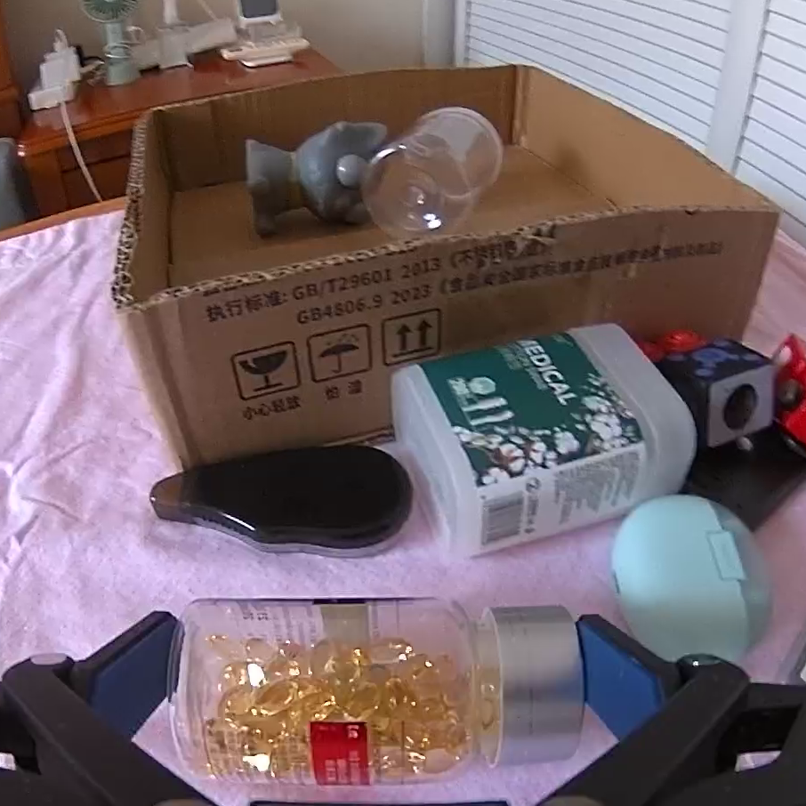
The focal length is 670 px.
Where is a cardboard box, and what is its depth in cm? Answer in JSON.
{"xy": [274, 342], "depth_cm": 19.9}
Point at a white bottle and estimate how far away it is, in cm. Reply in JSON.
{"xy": [530, 439], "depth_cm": 18.7}
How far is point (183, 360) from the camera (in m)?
0.193
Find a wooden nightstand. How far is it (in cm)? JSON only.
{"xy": [100, 113], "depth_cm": 77.1}
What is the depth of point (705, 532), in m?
0.186
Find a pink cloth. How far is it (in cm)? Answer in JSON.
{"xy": [2, 531], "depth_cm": 21.7}
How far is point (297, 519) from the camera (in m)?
0.208
